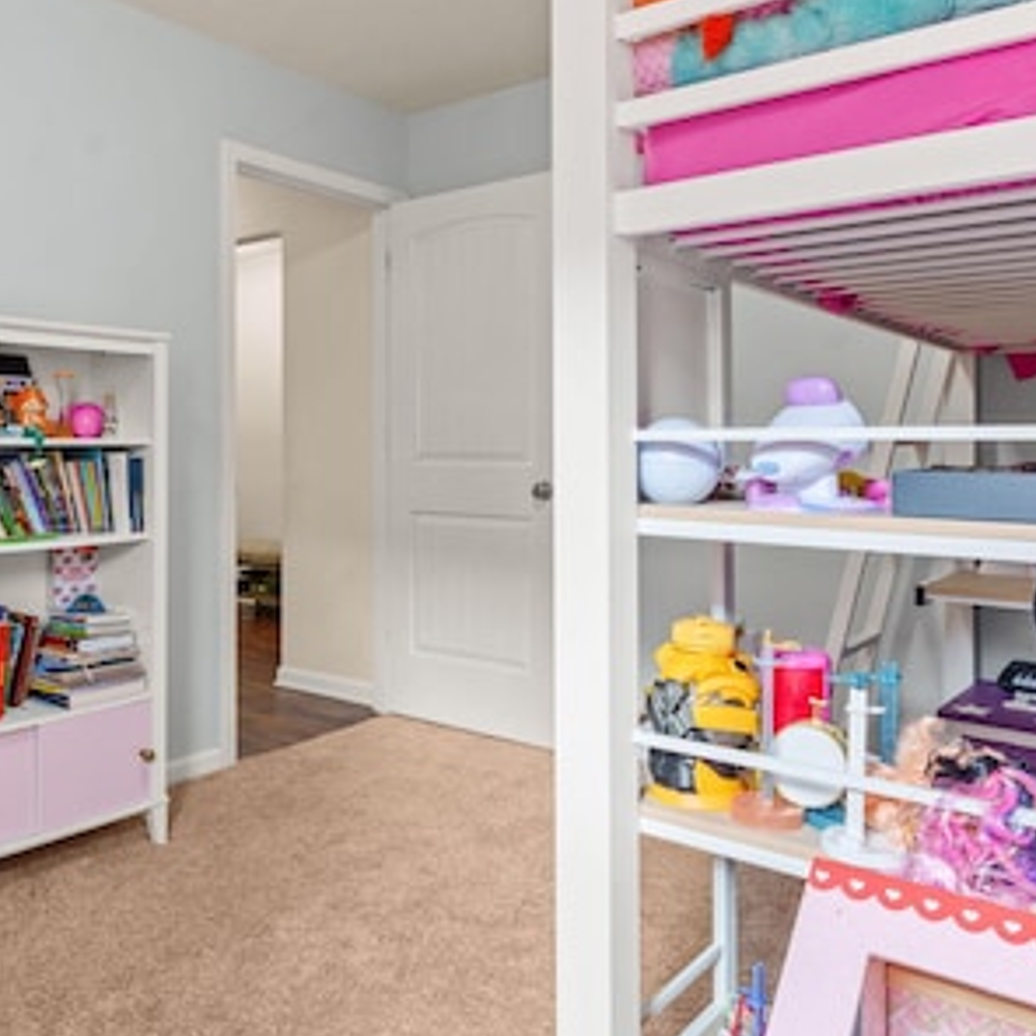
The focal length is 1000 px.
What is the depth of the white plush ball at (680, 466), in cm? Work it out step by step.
Opposite edges: (636, 461), (724, 461)
Real size ≈ 9.5 cm
Size in the image = 724 - 636 = 88 px
Depth = focal length × real size / size in the image = 1000 × 9.5 / 88 = 108.0 cm
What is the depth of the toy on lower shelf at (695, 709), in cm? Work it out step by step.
Opposite edges: (702, 615), (702, 809)
Real size ≈ 22.0 cm
Size in the image = 809 - 615 = 194 px
Depth = focal length × real size / size in the image = 1000 × 22.0 / 194 = 113.4 cm
